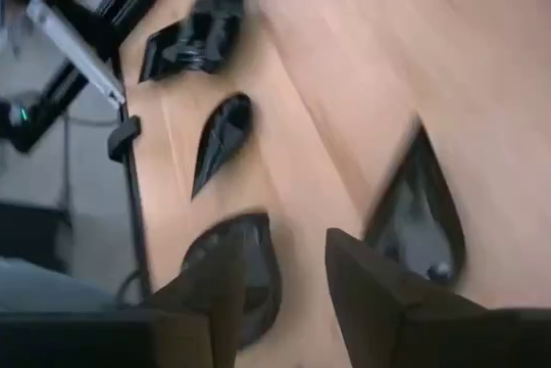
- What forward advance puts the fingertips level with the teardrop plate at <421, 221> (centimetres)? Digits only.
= 5
